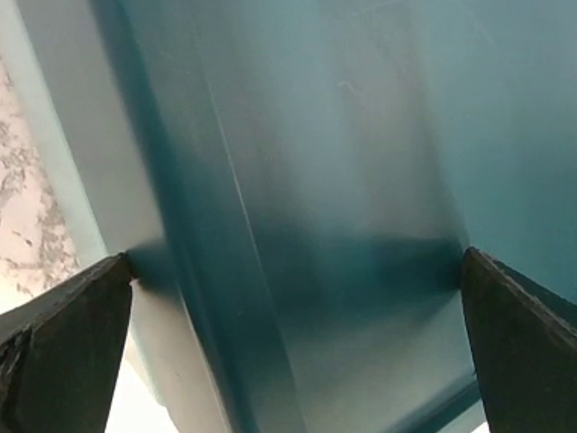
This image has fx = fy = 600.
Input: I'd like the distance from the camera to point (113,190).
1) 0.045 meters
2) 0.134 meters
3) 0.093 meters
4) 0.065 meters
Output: 2
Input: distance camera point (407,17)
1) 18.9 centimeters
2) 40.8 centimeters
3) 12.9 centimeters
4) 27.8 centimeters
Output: 3
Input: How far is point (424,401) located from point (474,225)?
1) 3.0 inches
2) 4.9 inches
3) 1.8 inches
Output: 3
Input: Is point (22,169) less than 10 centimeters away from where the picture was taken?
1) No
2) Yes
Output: 1
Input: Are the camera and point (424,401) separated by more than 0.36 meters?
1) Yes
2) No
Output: 2
